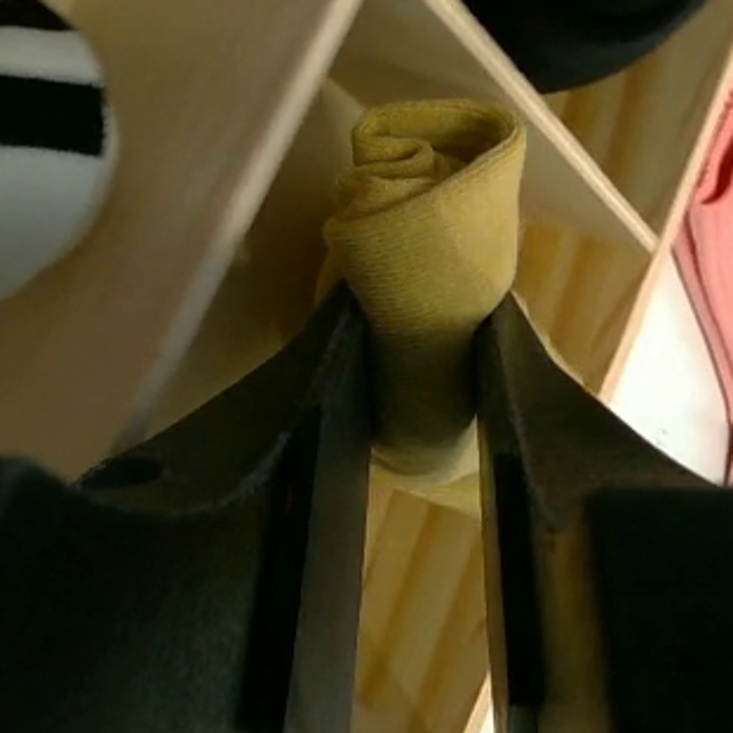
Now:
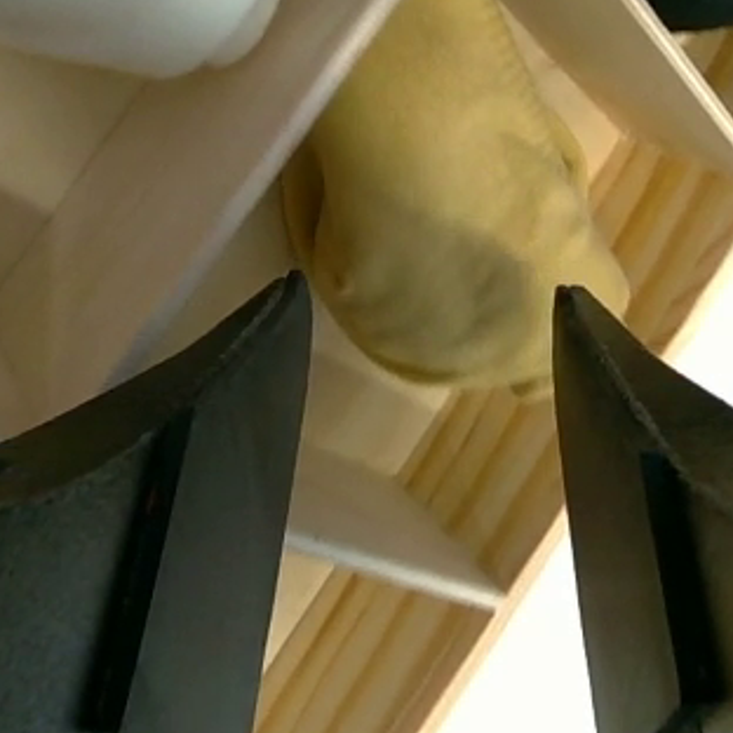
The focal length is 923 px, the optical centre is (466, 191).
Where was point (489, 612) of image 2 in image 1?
out of view
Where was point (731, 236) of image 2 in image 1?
[625, 311]
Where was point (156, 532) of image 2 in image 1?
on the gripper
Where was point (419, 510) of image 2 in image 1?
hidden
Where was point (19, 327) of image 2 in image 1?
out of view
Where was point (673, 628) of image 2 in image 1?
on the gripper
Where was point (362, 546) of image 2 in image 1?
out of view
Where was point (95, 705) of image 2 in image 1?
on the gripper
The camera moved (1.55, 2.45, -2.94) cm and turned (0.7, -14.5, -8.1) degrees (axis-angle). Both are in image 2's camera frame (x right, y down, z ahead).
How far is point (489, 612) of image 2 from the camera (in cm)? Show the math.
Same point in image 1: out of view, so can't triangulate
Depth by eye ≈ 19.5 cm
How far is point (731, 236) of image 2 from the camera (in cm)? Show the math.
Same point in image 1: (625, 311)
Lens distortion: small
Without the rotation = (625, 311) rotated by (-0.7, 14.5, 8.1) degrees = (860, 373)
Parallax in y = 373 - 236 = 137 px
Pixels from centre = 373 - 191 = 182 px
Depth = (focal length * move down - pixels from centre * move ahead) / parallax = (923 * 2.45 - 182 * (-2.94)) / 137 = (2261.35 - (-535.08)) / 137 = 2796.43 / 137 = 20.4 cm
